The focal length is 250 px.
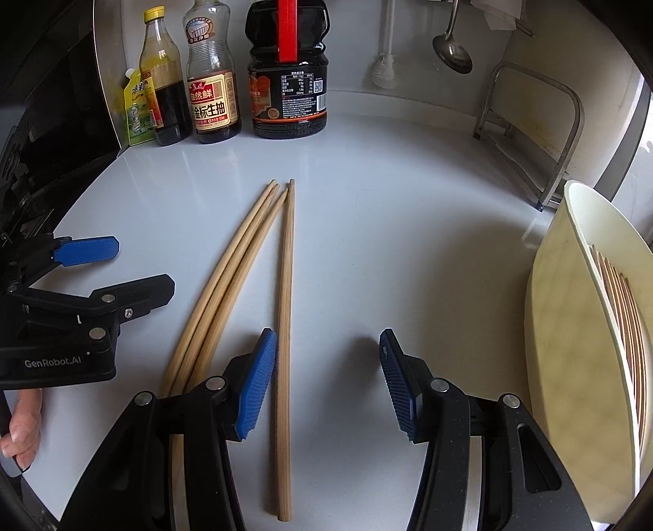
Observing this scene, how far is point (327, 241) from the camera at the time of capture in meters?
0.172

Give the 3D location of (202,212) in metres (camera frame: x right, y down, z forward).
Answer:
(-0.108, -0.056, 0.192)

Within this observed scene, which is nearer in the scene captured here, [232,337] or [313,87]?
[232,337]

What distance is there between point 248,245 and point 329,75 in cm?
33.9

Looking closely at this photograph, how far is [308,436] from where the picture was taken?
100 millimetres

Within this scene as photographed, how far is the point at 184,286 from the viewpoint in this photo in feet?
0.481

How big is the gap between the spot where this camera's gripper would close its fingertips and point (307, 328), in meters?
0.016

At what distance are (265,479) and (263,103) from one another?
0.343m

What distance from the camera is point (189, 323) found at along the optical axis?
0.416 ft

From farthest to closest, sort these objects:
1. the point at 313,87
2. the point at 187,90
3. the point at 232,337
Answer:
1. the point at 187,90
2. the point at 313,87
3. the point at 232,337

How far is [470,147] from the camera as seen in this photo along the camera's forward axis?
311mm

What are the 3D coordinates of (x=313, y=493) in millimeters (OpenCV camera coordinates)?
(-7, 98, 82)

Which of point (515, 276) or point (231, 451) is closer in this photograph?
point (231, 451)

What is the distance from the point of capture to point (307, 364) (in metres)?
0.122

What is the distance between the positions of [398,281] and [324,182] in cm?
11.9

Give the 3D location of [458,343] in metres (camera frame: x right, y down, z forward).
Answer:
(0.076, 0.038, 0.128)

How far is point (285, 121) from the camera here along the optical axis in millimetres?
258

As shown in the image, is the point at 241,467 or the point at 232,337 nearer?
the point at 241,467

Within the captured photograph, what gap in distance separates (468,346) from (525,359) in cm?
4.8

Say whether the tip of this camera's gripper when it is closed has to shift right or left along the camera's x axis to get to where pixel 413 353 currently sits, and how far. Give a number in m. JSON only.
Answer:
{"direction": "right", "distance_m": 0.045}

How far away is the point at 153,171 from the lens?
0.810 feet

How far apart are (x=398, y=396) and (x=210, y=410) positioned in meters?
0.066

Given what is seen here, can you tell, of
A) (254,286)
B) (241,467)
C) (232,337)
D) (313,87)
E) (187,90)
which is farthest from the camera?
(187,90)

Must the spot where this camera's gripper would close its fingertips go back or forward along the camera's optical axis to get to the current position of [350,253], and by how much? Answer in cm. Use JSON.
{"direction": "forward", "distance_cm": 3.7}

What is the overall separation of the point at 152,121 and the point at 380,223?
0.378 meters

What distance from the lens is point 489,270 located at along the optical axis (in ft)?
0.532

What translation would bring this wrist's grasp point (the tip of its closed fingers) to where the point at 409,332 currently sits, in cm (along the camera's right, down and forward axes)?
(4.4, -0.6, 0.4)
